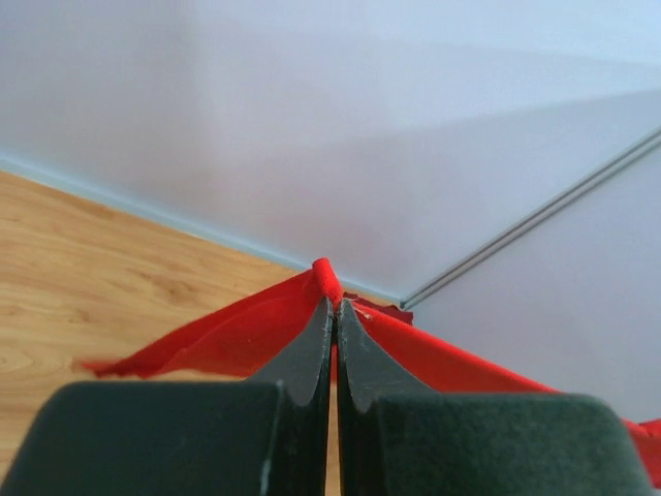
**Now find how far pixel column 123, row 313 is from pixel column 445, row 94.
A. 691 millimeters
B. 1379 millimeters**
A. 691 millimeters

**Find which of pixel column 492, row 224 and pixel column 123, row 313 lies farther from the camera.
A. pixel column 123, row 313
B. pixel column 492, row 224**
B. pixel column 492, row 224

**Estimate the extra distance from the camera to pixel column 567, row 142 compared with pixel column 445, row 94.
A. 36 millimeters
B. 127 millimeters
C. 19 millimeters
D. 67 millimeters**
B. 127 millimeters

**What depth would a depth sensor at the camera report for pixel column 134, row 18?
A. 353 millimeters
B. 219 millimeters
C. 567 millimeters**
C. 567 millimeters

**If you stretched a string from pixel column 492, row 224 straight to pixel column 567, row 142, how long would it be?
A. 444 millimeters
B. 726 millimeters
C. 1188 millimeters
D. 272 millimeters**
D. 272 millimeters

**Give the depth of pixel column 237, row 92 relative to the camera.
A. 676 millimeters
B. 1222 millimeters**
A. 676 millimeters

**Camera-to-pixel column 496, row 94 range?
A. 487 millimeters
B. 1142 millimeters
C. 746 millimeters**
C. 746 millimeters

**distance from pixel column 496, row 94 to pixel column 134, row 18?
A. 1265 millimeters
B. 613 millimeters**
B. 613 millimeters

